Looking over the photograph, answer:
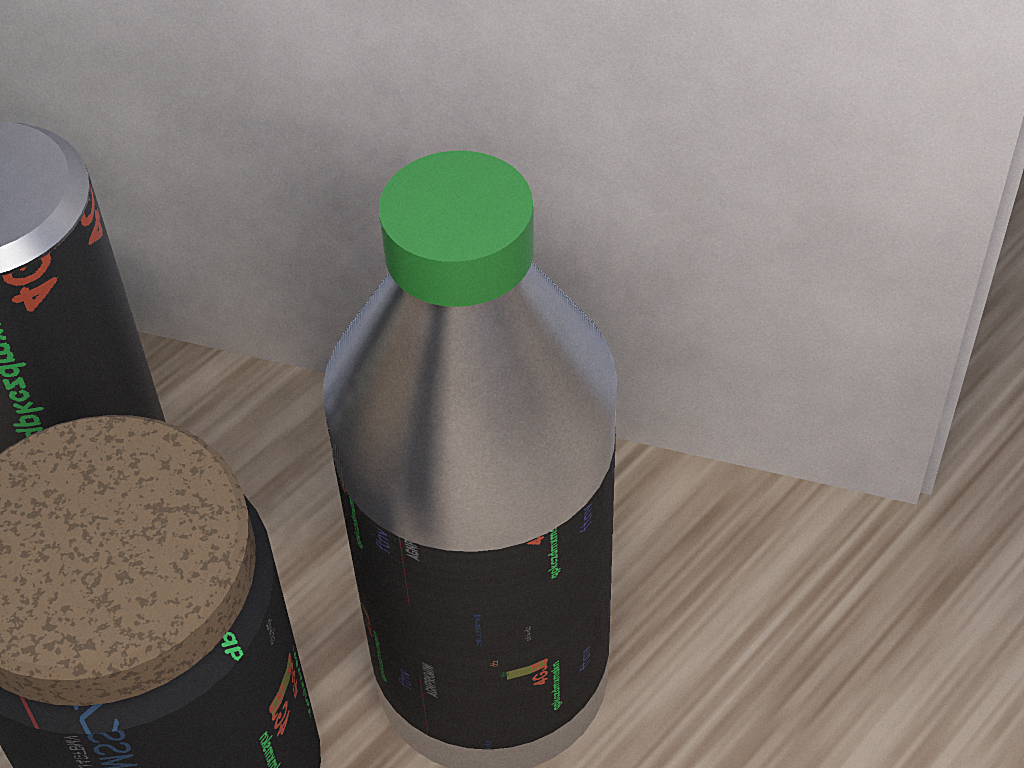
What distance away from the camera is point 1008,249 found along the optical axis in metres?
0.569

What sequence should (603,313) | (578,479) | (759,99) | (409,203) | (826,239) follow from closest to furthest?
(409,203) < (578,479) < (759,99) < (826,239) < (603,313)

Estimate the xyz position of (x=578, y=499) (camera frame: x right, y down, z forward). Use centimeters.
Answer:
(1.4, 2.5, 37.5)

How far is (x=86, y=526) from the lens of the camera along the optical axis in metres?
0.370

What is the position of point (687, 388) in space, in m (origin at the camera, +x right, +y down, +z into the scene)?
(0.051, 0.001, 0.497)

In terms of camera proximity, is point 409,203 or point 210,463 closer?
point 409,203

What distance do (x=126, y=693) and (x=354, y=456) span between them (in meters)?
0.068

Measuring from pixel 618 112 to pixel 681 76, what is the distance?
2.1cm

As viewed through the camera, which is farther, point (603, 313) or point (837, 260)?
point (603, 313)

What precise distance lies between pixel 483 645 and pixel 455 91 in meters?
0.138

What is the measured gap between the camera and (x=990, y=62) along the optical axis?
1.240 ft

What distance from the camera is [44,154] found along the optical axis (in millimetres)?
417

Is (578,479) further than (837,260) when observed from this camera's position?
No

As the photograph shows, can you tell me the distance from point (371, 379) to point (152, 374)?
0.208 m

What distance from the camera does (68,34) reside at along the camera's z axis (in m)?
0.459

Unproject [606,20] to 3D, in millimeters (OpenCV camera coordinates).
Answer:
(22, -85, 401)

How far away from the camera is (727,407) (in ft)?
1.636

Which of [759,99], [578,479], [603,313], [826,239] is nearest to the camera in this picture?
[578,479]

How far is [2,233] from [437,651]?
14.1cm

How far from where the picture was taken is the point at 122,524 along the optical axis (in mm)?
370

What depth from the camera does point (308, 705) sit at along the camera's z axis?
0.437 meters

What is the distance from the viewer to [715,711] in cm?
46.8

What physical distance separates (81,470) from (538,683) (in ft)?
0.406
